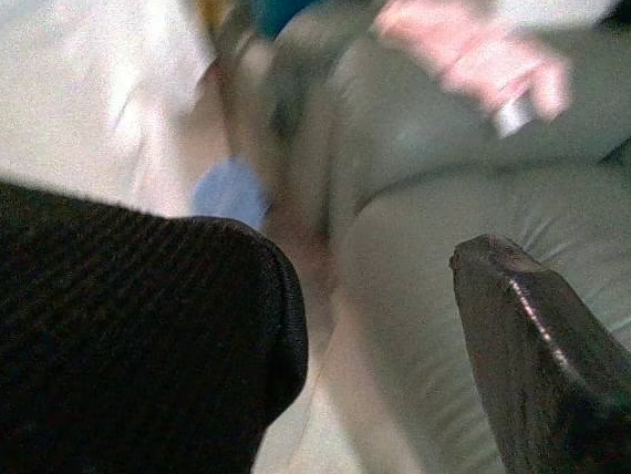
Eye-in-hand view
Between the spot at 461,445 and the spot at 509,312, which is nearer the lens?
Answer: the spot at 509,312
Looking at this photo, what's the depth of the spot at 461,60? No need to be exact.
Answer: 58 centimeters
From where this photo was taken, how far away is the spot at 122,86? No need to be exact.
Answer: 58 centimeters
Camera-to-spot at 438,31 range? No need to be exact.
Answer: 60 centimeters
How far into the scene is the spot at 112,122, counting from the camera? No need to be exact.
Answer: 57 centimeters
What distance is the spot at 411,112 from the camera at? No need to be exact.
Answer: 58 centimeters
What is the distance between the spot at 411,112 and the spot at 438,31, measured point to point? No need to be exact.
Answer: 13 centimeters
